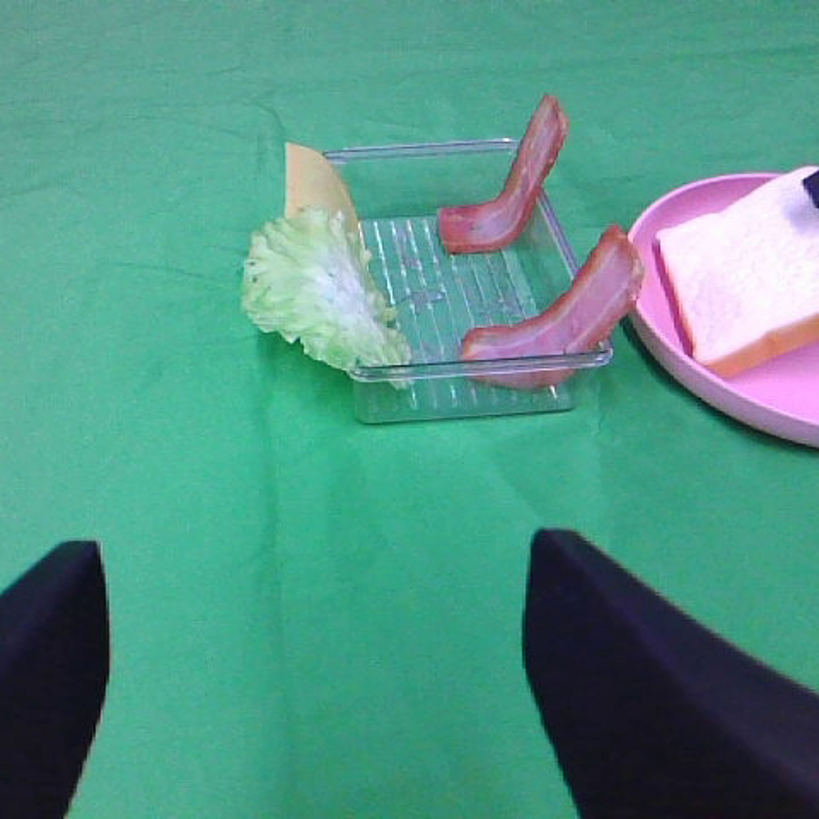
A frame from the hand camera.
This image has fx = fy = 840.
Would tapping the plate located at 801,396 from the right move it closer to the middle of the image?
Answer: Yes.
Were the plate located at 801,396 exchanged with an item placed at the very middle of the picture, in which direction, left or right, would the plate located at 801,396 be carried?
Answer: Left.
